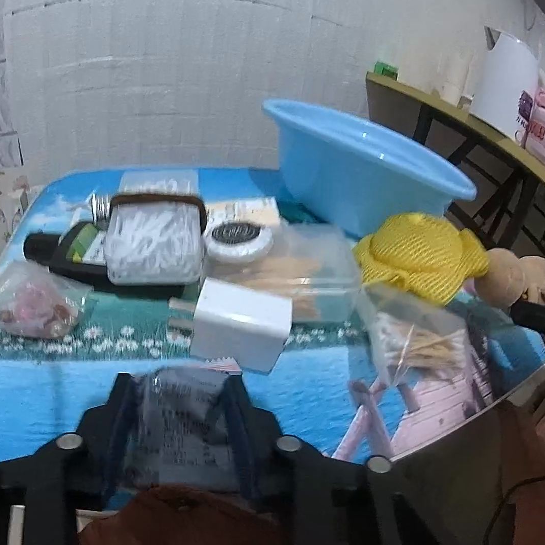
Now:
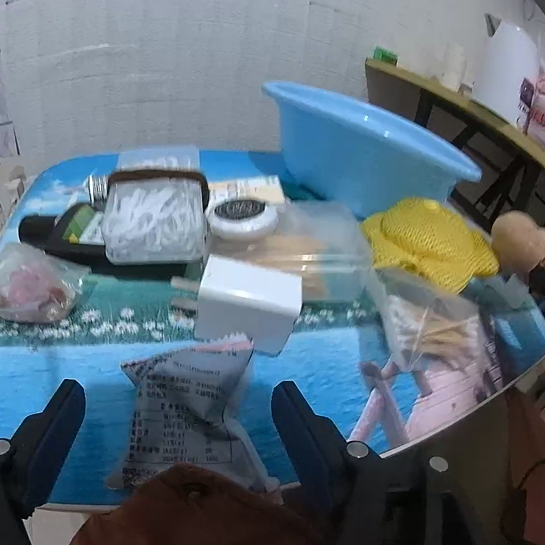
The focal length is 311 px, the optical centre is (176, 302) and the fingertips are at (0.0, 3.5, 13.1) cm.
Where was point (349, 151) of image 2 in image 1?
[344, 171]
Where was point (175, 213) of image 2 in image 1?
[174, 236]
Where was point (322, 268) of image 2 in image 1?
[313, 291]
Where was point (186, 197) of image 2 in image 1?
[184, 221]
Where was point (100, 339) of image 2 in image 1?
[101, 355]
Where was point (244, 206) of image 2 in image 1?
[240, 230]
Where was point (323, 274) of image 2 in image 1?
[314, 297]
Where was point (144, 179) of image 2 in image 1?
[145, 202]
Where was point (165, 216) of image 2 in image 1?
[164, 239]
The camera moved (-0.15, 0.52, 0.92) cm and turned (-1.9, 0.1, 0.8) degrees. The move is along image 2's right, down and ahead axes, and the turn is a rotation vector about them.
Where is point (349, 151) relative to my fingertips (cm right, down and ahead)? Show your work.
In image 1: (344, 171)
Lens distortion: too large to triangulate
Depth by eye ≈ 20.1 cm
Right of the camera ≈ 13.9 cm
Down from the camera ≈ -12.2 cm
Offset = (right, down, depth) − fingertips = (13.9, -12.2, 20.1) − (0.0, 3.5, 13.1) = (13.9, -15.7, 7.0) cm
Between the fingers? no
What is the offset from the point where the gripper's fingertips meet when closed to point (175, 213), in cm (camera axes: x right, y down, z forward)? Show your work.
In image 1: (174, 236)
Lens distortion: too large to triangulate
Depth by eye ≈ 15.6 cm
Right of the camera = (x − centre x) × depth ÷ focal length = (175 − 176) × 15.6 ÷ 311 = -0.1 cm
Down from the camera = (y − centre y) × depth ÷ focal length = (213 − 302) × 15.6 ÷ 311 = -4.5 cm
Offset = (right, down, depth) − fingertips = (-0.1, -4.5, 15.6) − (0.0, 3.5, 13.1) = (-0.1, -8.0, 2.5) cm
Between the fingers? no
